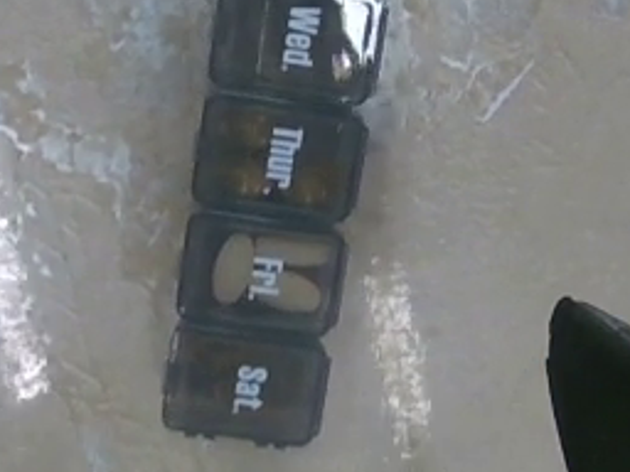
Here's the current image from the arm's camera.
- farther from viewpoint the surface at column 372, row 340 vs the strip at column 303, row 45: The surface at column 372, row 340.
- d(the strip at column 303, row 45, the surface at column 301, row 97): 1.2cm.
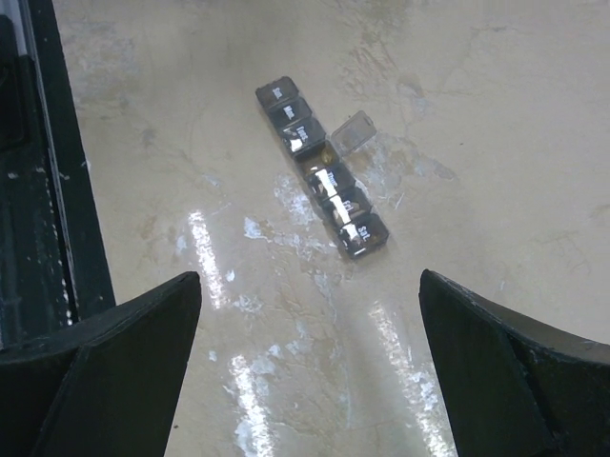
- d(the table at column 310, row 287, the surface at column 399, row 389): 11.1cm.
